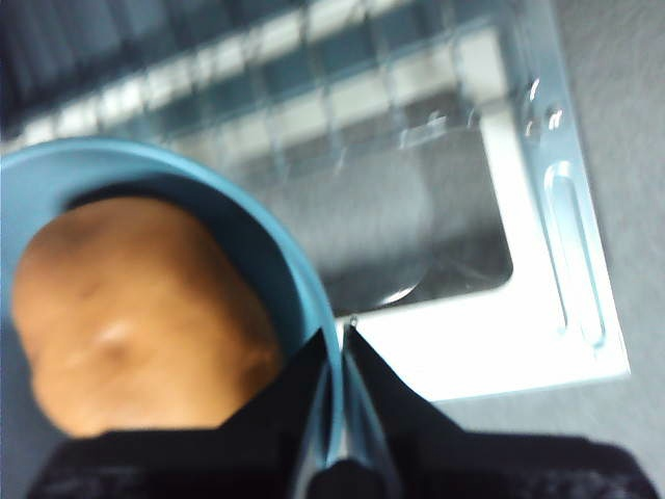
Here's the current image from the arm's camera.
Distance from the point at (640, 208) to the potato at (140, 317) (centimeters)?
Roughly 21.7 cm.

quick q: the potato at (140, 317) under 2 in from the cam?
Nope.

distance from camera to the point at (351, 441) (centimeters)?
Roughly 10.4 cm.

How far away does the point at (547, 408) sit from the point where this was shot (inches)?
Roughly 10.0 in.

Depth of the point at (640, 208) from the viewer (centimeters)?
Roughly 21.8 cm.

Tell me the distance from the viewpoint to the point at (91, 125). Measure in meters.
Roughly 0.248 m.

